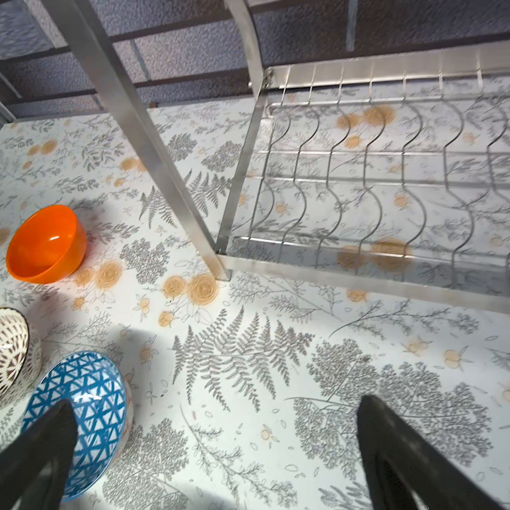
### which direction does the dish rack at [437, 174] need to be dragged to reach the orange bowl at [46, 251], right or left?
left

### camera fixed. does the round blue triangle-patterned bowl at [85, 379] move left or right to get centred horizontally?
right

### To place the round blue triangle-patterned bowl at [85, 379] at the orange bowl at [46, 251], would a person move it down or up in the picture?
up

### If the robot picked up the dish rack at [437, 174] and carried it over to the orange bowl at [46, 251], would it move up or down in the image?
down

